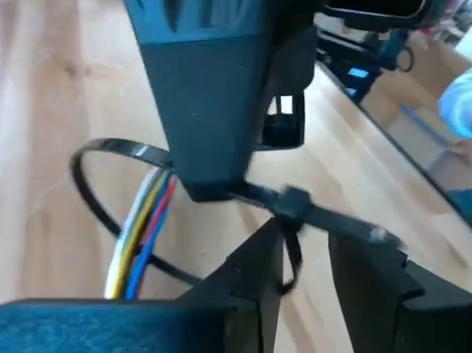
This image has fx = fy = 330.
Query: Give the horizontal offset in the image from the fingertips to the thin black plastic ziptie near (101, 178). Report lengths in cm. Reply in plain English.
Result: Just about 11 cm left.
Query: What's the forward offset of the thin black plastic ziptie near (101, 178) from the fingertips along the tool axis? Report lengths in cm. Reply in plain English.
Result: 7 cm ahead.
